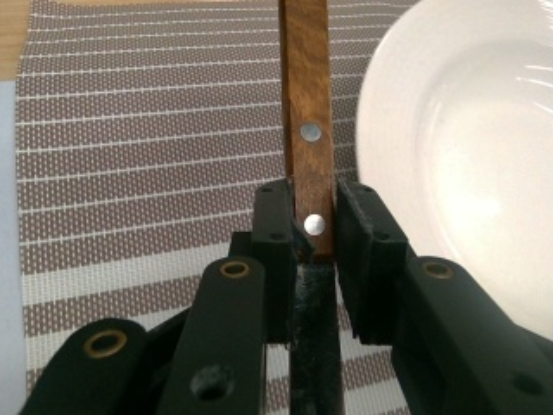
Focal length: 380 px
I want to know how far the wooden-handled knife at (306, 111) is from the camera. [mm] Leave out the unit. Answer: 103
What's the distance to the spot at pixel (515, 120) from the camera position in mm? Leave out the unit. Answer: 195
What distance is there between the wooden-handled knife at (306, 111) and the plate at (514, 147) in mm? Leave out the unit. Answer: 144
Find the distance between the plate at (514, 147) and the camera. [mm] Leave out the unit. Answer: 191
